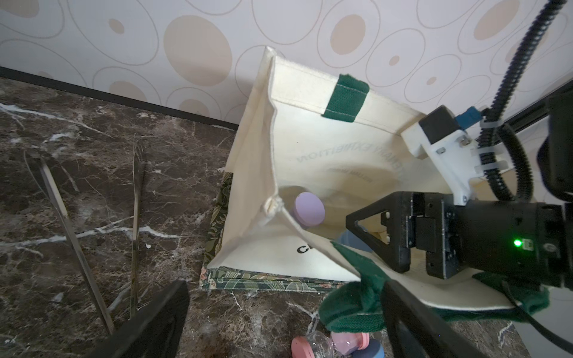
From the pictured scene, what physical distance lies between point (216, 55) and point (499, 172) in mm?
384

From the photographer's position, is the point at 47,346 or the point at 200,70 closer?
the point at 47,346

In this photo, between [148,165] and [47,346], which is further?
[148,165]

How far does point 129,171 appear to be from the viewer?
0.946ft

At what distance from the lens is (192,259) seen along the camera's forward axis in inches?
10.47

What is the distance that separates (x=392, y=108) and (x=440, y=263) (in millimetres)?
147

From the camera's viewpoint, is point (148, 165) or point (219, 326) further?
point (148, 165)

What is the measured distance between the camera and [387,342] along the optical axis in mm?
317

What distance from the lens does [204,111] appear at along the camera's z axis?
1.361 ft

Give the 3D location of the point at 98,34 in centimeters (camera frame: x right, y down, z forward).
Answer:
(-27.3, -19.7, 29.4)

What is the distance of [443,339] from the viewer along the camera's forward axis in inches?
2.41

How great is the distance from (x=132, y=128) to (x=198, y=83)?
0.134 metres

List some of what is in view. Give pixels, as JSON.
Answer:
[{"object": "green handle", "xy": [349, 306]}]

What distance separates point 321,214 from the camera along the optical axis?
26.2cm

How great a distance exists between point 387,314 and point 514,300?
0.469 feet

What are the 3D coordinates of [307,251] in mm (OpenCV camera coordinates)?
(23, 66, 191)

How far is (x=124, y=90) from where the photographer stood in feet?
1.180

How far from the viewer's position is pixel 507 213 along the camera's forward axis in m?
0.150
